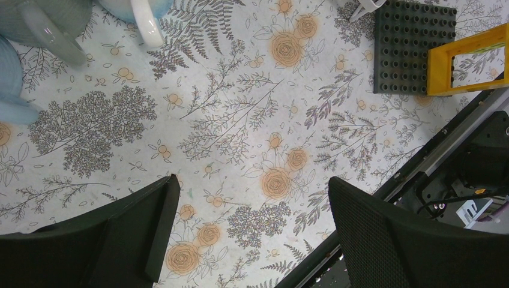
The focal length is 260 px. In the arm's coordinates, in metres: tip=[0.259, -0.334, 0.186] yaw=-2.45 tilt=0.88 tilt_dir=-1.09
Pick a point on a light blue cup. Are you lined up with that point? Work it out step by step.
Light blue cup: at (18, 113)
Where the gripper would land, going straight down: (219, 159)
Gap right in the picture: about -0.180 m
Gap up in the picture: about 0.046 m
Picture right, in the arm's axes = (cos(yaw), sin(yaw)) = (cos(-2.45), sin(-2.45)) = (-0.770, -0.638)
Picture up, in the arm's axes = (-sin(yaw), cos(yaw)) = (0.638, -0.770)
Move = gap right * picture right + gap up * picture up = -0.180 * (-0.770, -0.638) + 0.046 * (0.638, -0.770) = (0.168, 0.079) m
New position = tip + move = (0.259, -0.334) + (0.168, 0.079) = (0.427, -0.255) m
Distance to move = sqrt(0.168^2 + 0.079^2) = 0.186 m
Lined up (within 0.02 m)? 0.186 >= 0.02, so no
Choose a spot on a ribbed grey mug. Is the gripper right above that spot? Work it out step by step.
Ribbed grey mug: at (41, 23)
Where the gripper would land, going straight down: (219, 159)
Gap right in the picture: about -0.150 m
Gap up in the picture: about 0.115 m
Picture right, in the arm's axes = (cos(yaw), sin(yaw)) = (cos(-2.45), sin(-2.45)) = (-0.770, -0.638)
Picture up, in the arm's axes = (-sin(yaw), cos(yaw)) = (0.638, -0.770)
Move = gap right * picture right + gap up * picture up = -0.150 * (-0.770, -0.638) + 0.115 * (0.638, -0.770) = (0.189, 0.007) m
New position = tip + move = (0.259, -0.334) + (0.189, 0.007) = (0.448, -0.327) m
Distance to move = sqrt(0.189^2 + 0.007^2) = 0.189 m
Lined up (within 0.02 m)? 0.189 >= 0.02, so no
